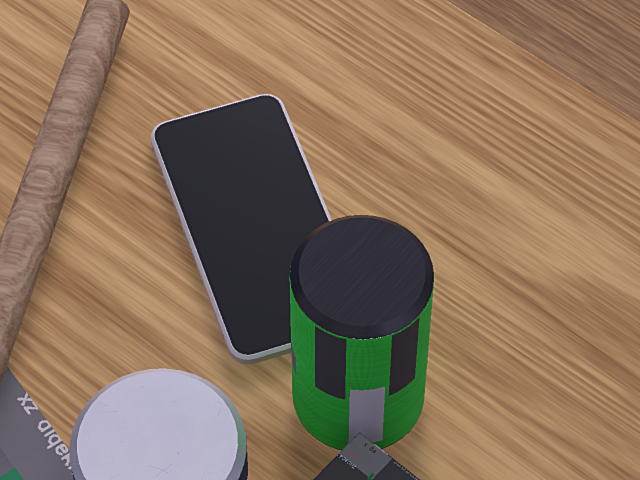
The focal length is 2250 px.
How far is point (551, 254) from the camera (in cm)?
117.3
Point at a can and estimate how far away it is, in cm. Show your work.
Location: (360, 330)
Edges: (291, 332), (429, 332)
Size in the image = 429 - 291 = 138 px
Physical size ≈ 6.4 cm
Distance from the camera = focal length × physical size / size in the image = 2250 × 6.4 / 138 = 104.3 cm
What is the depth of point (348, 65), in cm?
123.8
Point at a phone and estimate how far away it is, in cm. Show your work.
Location: (242, 214)
Edges: (191, 250), (323, 201)
Size in the image = √((323 - 191)² + (250 - 201)²) = 141 px
Physical size ≈ 7.5 cm
Distance from the camera = focal length × physical size / size in the image = 2250 × 7.5 / 141 = 119.7 cm
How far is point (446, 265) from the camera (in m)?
1.169
